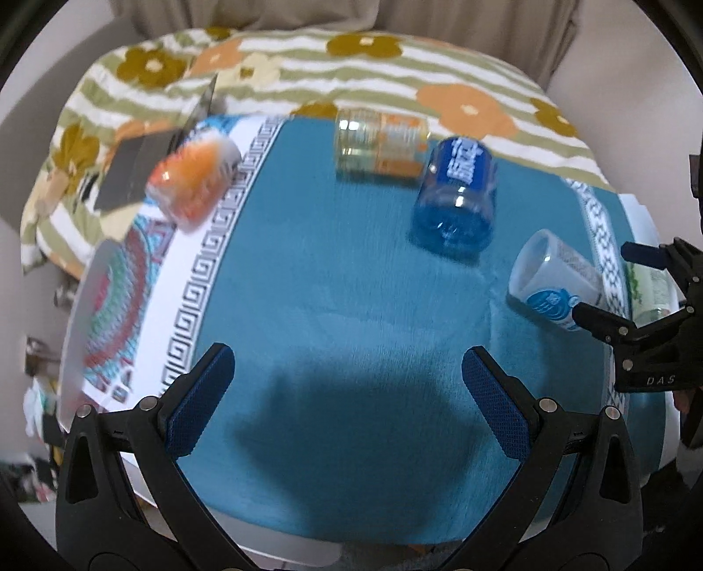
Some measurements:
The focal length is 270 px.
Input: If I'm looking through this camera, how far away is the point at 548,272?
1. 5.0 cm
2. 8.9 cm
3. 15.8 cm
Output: 3
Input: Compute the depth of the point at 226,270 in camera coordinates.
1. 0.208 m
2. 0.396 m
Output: 1
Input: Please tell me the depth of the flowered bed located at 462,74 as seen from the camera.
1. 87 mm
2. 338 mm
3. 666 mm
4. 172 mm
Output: 3
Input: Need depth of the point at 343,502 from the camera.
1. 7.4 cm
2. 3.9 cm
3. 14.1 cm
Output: 3
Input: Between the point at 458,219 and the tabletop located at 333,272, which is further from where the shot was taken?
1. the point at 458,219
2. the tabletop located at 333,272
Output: 2
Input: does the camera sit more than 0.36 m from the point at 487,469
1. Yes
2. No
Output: 2
